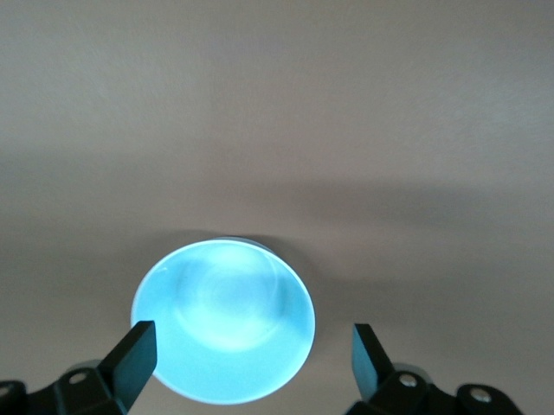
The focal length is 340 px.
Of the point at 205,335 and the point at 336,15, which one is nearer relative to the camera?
the point at 336,15

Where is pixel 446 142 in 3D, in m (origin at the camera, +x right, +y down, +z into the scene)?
(0.119, -0.048, 0.238)

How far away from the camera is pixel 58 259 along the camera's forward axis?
10.04 inches

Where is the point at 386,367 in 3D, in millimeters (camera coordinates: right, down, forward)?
(37, 55, 114)

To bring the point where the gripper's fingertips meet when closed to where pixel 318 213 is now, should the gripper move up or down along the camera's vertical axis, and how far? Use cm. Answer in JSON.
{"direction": "up", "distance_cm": 5.7}

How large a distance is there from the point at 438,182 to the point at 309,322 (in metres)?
0.137

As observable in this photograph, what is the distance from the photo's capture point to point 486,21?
0.222 m

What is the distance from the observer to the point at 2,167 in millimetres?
240

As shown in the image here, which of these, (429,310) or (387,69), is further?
(429,310)

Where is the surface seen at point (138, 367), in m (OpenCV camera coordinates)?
(-0.055, 0.063, 0.131)

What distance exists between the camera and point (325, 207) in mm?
248

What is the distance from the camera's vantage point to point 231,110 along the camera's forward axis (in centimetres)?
23.3

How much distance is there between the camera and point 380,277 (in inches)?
10.20

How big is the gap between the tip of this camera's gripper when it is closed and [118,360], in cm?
6.6

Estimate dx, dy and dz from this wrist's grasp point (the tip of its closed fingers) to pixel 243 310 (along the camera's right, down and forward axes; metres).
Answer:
(-0.017, 0.020, 0.099)

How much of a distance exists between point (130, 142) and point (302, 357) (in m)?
0.192

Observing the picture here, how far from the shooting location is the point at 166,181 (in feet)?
0.798

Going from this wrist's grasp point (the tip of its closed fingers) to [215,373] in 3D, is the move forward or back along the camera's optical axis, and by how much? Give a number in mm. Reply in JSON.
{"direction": "forward", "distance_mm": 86}

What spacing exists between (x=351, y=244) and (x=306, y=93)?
11.4cm

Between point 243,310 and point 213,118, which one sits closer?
point 213,118

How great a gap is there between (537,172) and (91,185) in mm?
327

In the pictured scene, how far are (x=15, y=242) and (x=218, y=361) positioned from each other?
180 millimetres

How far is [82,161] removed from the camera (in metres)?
0.240

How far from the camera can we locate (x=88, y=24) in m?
0.221

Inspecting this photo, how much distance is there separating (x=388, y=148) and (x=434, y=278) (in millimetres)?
109
